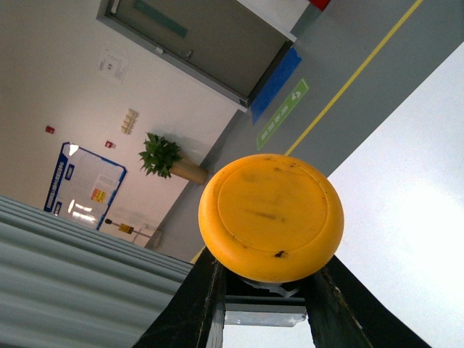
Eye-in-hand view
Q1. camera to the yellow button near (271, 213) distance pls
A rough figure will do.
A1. 7 centimeters

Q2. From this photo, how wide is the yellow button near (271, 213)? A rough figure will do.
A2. 4 centimeters

